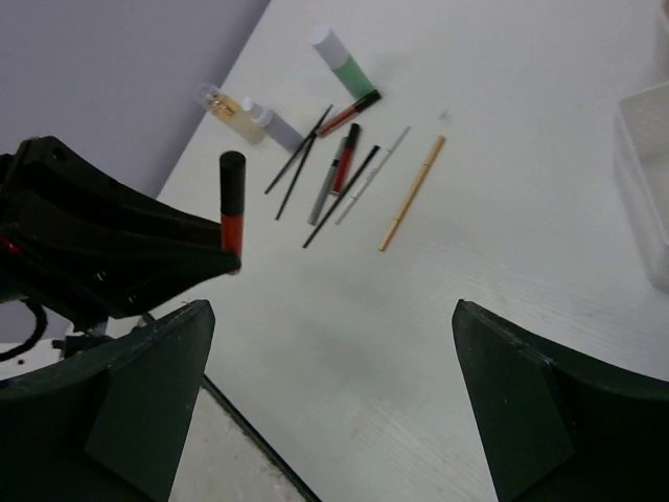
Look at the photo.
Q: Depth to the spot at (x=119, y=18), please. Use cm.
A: The depth is 65.2cm.
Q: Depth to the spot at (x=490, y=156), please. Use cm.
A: The depth is 44.4cm.
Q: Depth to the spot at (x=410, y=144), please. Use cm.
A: The depth is 50.5cm.
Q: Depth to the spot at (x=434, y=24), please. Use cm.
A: The depth is 54.9cm.
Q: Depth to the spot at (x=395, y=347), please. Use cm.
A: The depth is 43.0cm.
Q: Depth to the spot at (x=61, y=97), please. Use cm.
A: The depth is 63.9cm.
